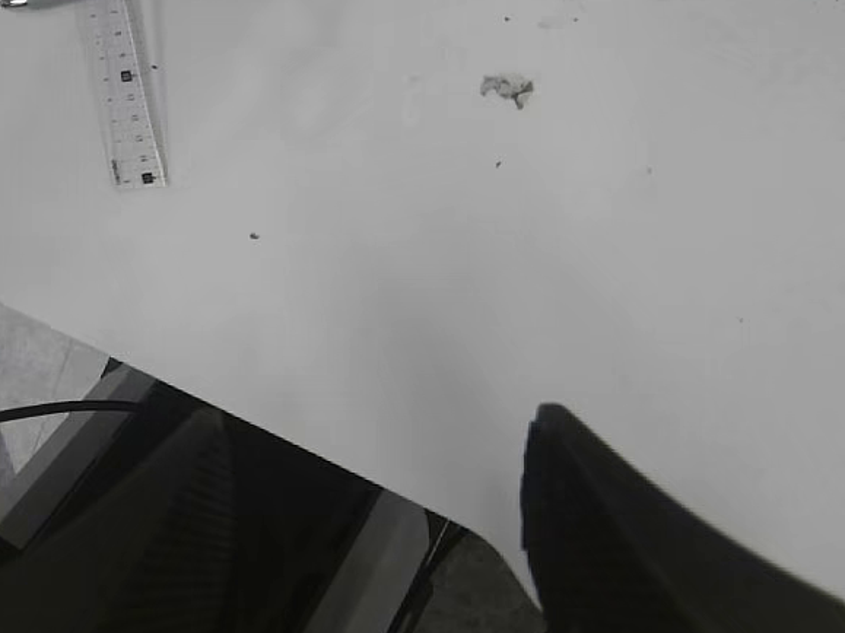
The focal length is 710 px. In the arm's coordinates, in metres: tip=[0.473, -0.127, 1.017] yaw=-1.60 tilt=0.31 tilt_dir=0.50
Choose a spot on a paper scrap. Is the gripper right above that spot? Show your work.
Paper scrap: pixel (507, 88)
Going straight down, the gripper lands at: (439, 253)
Error right in the picture: about 0.030 m
Error up in the picture: about 0.078 m
Picture right, in the arm's axes = (cos(yaw), sin(yaw)) = (cos(-1.60), sin(-1.60)) = (-0.029, -1.000)
Picture up, in the arm's axes = (-sin(yaw), cos(yaw)) = (1.000, -0.029)
Move = error right * picture right + error up * picture up = 0.030 * (-0.029, -1.000) + 0.078 * (1.000, -0.029) = (0.077, -0.032) m
New position = tip + move = (0.473, -0.127) + (0.077, -0.032) = (0.550, -0.159) m
Distance to move = sqrt(0.077^2 + (-0.032)^2) = 0.083 m
Lined up (within 0.02 m)? 0.083 >= 0.02, so no
